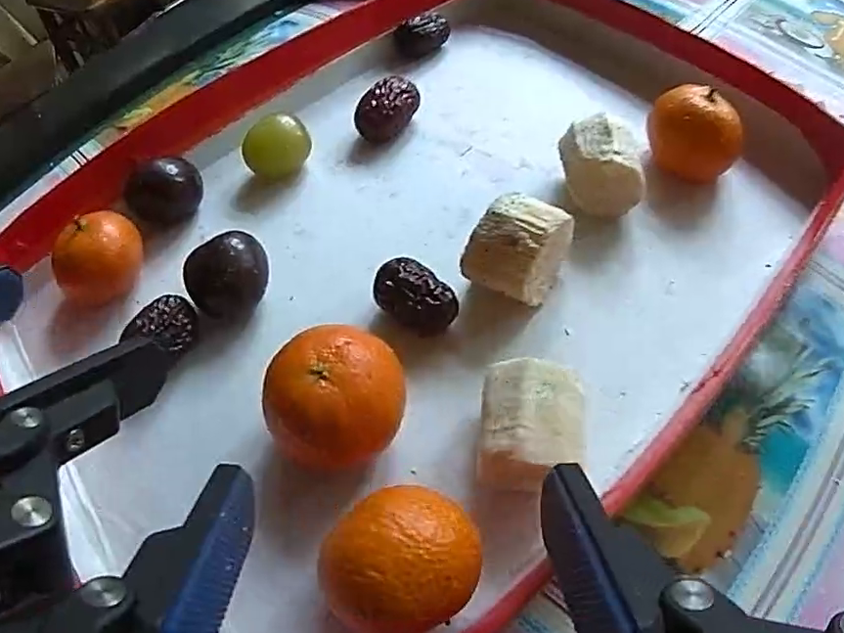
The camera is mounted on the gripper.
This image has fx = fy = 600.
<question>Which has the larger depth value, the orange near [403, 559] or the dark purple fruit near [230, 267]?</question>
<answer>dark purple fruit</answer>
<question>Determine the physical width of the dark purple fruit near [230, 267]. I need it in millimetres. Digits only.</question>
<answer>27</answer>
